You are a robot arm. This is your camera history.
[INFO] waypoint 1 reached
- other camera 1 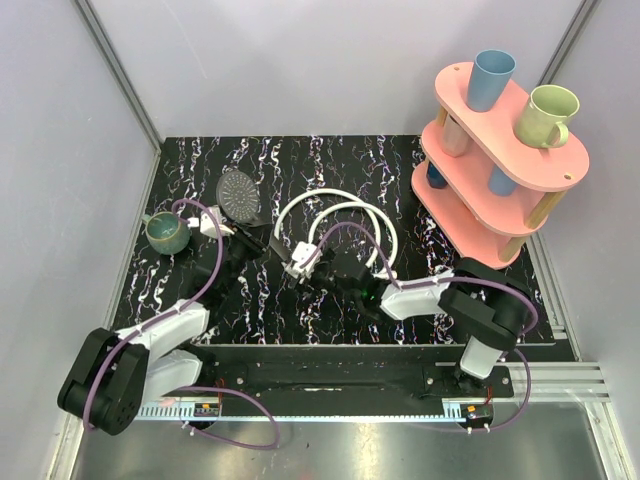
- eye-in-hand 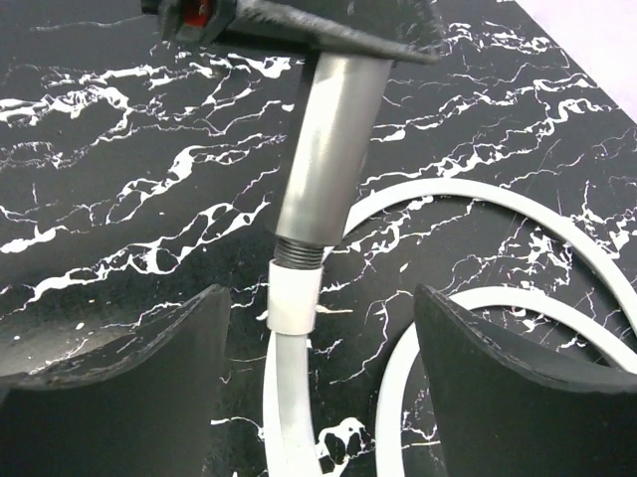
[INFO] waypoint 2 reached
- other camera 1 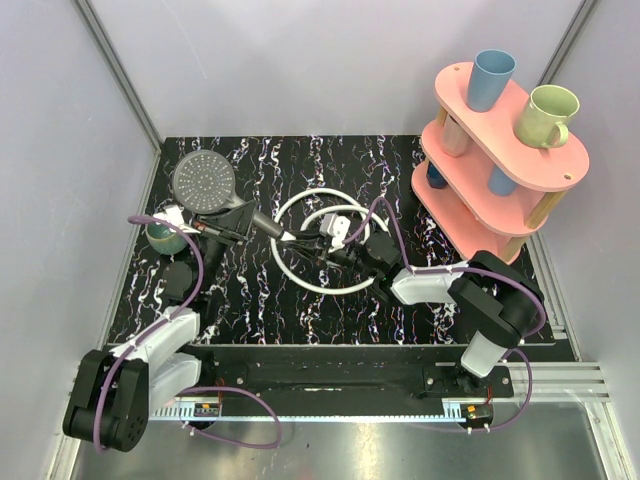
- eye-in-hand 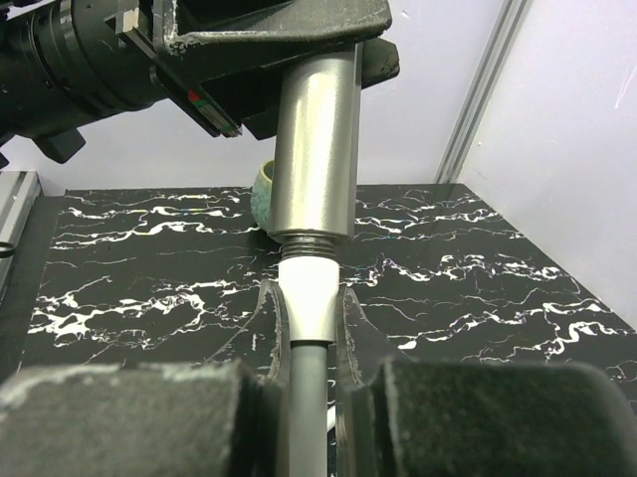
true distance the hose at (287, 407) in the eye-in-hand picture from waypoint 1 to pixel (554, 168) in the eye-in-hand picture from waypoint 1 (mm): 376
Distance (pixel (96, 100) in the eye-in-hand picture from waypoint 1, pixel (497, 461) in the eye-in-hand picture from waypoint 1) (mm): 336
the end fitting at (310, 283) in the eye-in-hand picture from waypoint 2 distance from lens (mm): 129
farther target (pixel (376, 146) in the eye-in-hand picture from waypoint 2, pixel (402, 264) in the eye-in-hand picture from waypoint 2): pixel (376, 146) in the eye-in-hand picture from waypoint 2
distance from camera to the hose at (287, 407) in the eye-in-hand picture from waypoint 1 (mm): 158
